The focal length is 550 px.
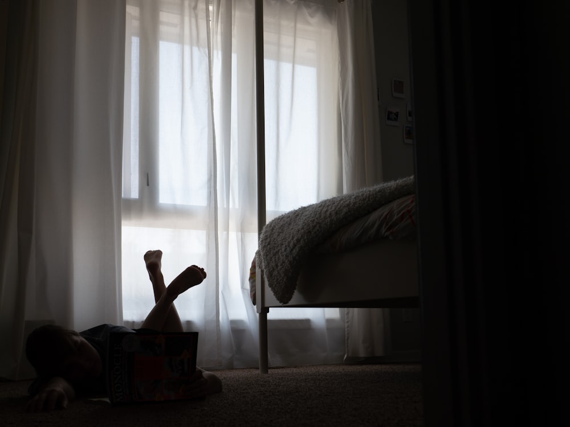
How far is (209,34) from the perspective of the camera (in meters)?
2.59

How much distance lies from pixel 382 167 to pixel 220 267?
108cm

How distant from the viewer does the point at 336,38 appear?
9.80 ft

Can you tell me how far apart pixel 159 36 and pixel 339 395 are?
1.91 m

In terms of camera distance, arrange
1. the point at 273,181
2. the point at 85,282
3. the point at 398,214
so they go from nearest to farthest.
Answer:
1. the point at 398,214
2. the point at 85,282
3. the point at 273,181

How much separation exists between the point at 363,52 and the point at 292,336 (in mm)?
1575

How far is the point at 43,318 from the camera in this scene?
2125mm

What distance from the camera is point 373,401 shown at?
1162 millimetres

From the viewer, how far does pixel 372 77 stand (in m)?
3.01

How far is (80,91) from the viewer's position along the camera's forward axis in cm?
238

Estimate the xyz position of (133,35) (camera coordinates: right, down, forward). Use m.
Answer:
(-0.70, -0.82, 2.53)

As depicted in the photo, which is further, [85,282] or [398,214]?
[85,282]

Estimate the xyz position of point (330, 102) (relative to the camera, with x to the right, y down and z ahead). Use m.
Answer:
(0.24, -0.59, 2.93)

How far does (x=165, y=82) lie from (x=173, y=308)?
3.92ft

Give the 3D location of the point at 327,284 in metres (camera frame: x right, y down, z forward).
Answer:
(0.11, 0.19, 1.49)

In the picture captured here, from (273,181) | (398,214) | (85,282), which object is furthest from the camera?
(273,181)

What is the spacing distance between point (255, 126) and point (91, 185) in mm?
820

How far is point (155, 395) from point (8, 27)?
74.2 inches

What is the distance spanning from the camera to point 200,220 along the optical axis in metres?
2.50

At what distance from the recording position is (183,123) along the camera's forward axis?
2516mm

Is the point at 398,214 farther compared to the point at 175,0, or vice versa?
the point at 175,0

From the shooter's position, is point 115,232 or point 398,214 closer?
point 398,214

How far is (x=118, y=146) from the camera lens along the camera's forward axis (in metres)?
2.37
